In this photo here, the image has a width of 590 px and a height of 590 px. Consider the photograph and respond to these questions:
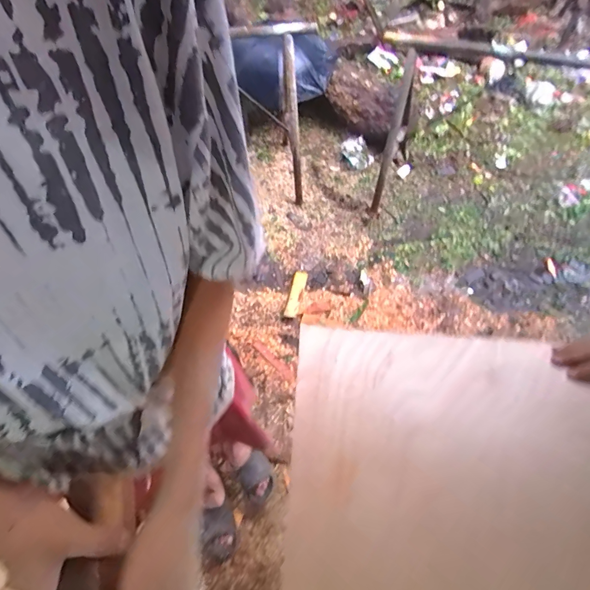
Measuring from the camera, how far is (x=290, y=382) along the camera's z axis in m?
1.668

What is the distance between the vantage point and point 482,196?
2.264 m

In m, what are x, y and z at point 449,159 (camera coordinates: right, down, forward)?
(1.026, -0.897, 2.381)

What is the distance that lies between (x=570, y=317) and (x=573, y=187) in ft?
2.837

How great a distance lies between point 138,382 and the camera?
1.235ft

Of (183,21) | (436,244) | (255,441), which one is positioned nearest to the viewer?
(183,21)

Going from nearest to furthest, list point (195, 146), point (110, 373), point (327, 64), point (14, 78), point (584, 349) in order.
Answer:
point (14, 78) < point (195, 146) < point (110, 373) < point (584, 349) < point (327, 64)

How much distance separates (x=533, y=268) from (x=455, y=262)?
1.380ft

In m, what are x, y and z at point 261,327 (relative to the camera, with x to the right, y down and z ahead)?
(-0.168, 0.164, 1.807)

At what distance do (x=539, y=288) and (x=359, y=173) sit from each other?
4.189ft

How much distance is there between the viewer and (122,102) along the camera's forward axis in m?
0.198

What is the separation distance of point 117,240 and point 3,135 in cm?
9.6

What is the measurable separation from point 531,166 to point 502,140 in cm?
26.0

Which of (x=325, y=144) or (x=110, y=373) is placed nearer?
(x=110, y=373)

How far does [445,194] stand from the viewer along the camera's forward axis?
2.196 m

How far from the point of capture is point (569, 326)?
5.642 ft

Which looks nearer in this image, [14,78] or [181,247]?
[14,78]

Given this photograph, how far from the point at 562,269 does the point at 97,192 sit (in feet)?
7.660

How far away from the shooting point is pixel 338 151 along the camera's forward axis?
2.547 m

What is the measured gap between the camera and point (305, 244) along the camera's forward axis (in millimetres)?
2076

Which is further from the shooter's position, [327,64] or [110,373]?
[327,64]

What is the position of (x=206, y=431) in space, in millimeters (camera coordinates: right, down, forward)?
(-85, 132, 346)

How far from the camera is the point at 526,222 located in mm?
2074
